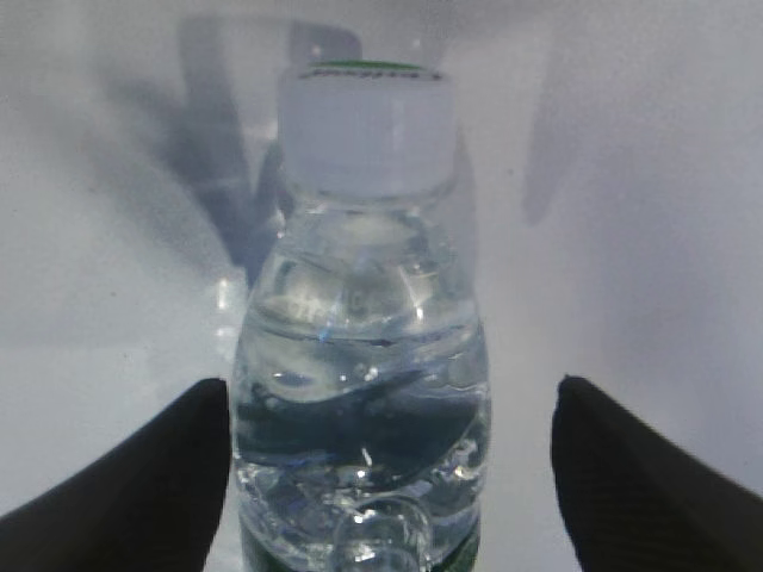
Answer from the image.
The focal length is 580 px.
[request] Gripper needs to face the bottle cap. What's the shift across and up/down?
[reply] To face the bottle cap head-on, the hand should translate 0.5 centimetres left and 6.0 centimetres up.
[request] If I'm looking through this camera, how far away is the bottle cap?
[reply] The camera sees the bottle cap at a depth of 9.2 centimetres.
